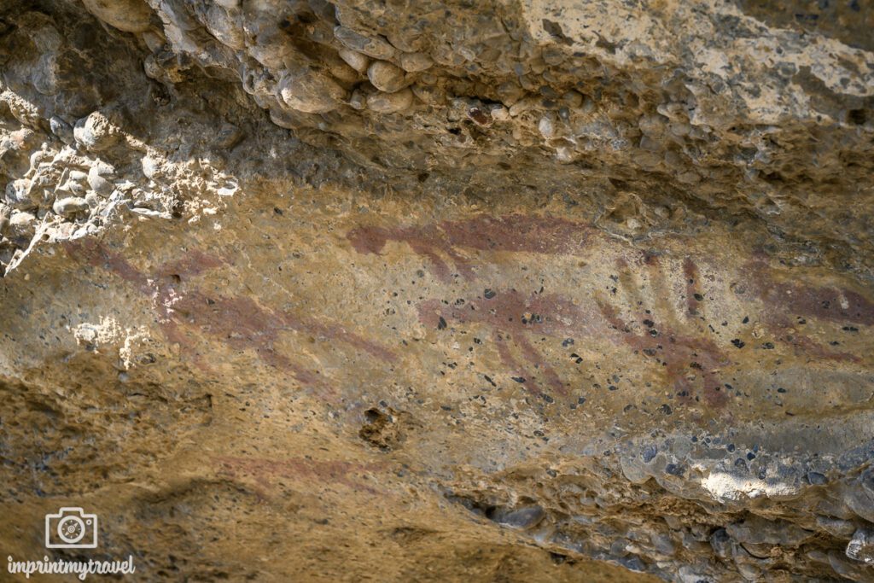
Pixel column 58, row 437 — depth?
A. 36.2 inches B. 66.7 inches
B. 66.7 inches
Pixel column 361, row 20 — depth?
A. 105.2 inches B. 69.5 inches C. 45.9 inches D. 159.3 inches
C. 45.9 inches
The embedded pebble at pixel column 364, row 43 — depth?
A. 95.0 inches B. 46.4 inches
B. 46.4 inches
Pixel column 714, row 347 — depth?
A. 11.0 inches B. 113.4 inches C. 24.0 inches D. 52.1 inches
D. 52.1 inches
